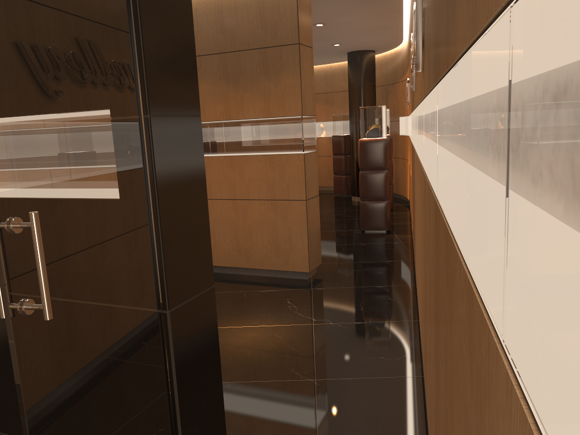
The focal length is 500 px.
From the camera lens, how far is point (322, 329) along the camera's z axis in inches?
171

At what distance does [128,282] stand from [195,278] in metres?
0.50

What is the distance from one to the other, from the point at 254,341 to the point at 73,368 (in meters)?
2.59

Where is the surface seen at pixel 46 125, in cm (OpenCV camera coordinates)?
(-76, -29, 156)

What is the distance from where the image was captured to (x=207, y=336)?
2590mm

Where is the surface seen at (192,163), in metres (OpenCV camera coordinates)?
(-0.47, -0.26, 2.44)

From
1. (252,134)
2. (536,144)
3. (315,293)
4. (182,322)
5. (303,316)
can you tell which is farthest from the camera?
(252,134)

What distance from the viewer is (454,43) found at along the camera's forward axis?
111 centimetres

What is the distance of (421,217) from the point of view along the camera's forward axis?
3444 millimetres

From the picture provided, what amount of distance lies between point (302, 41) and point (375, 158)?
2.97m

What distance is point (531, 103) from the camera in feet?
1.55

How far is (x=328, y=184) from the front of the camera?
45.1ft

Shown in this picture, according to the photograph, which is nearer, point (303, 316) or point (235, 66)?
point (303, 316)

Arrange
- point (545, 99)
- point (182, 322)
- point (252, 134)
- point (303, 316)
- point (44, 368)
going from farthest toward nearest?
point (252, 134), point (303, 316), point (182, 322), point (44, 368), point (545, 99)

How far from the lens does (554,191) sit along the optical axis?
1.32 ft

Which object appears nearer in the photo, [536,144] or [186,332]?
[536,144]

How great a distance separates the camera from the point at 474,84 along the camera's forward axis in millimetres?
844

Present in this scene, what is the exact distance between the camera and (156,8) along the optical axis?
216cm

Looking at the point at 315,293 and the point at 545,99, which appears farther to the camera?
the point at 315,293

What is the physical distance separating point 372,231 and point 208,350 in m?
5.86

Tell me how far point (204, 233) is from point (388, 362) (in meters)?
1.90

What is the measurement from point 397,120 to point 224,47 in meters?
6.47

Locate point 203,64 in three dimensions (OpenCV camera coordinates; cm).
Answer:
(-100, -176, 576)
